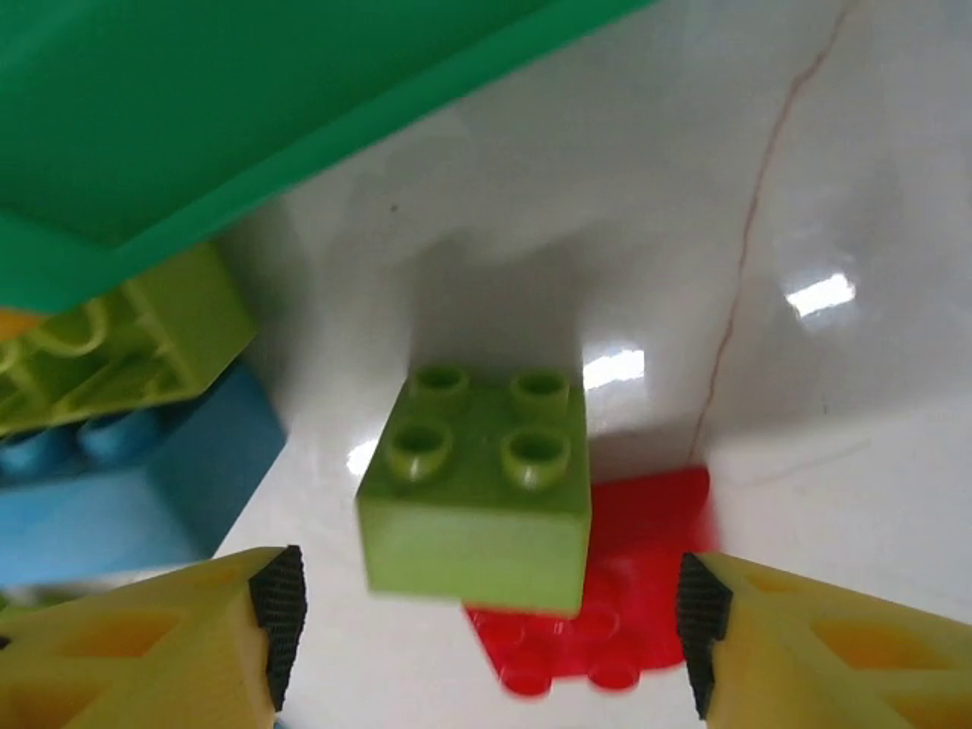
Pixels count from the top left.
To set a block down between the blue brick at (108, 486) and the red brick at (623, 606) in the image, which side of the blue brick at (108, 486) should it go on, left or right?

right

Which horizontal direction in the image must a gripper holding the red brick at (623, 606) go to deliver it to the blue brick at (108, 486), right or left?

left

